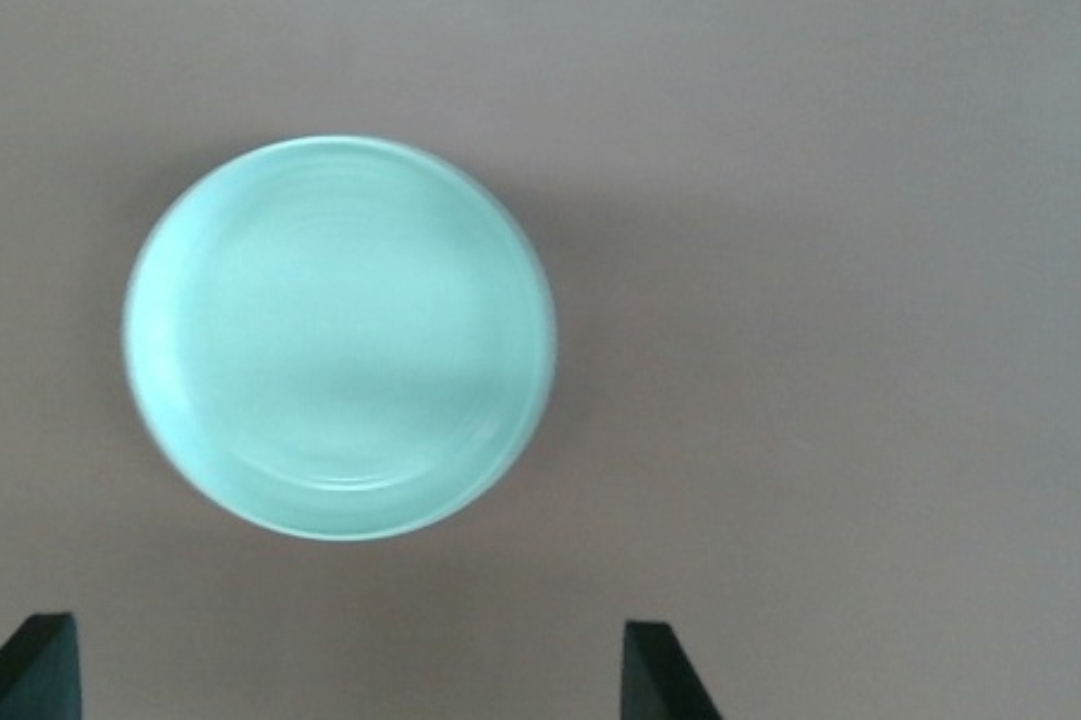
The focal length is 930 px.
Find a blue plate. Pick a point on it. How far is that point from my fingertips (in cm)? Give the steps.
Where the fingertips would meet: pixel (358, 639), depth ≈ 16.4 cm
Blue plate: pixel (343, 340), depth ≈ 45.6 cm
Forward = object depth - fingertip depth = 45.6 - 16.4 = 29.2 cm
Right of the fingertips ≈ -2.7 cm
Down from the fingertips ≈ -4.1 cm
Straight-line distance = √(forward² + right² + down²) = √(29.2² + (-2.7)² + (-4.1)²) = 29.6 cm
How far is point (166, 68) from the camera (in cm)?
43.0
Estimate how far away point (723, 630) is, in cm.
49.4
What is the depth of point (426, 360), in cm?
45.7
